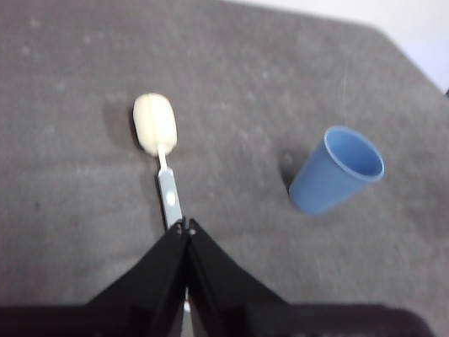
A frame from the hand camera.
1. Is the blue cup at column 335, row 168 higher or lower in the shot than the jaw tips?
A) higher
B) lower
A
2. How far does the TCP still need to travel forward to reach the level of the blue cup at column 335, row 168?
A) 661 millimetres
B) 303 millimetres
B
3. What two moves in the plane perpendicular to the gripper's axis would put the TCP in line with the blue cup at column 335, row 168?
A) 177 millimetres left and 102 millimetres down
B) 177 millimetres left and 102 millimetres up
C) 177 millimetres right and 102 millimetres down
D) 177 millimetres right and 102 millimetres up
C
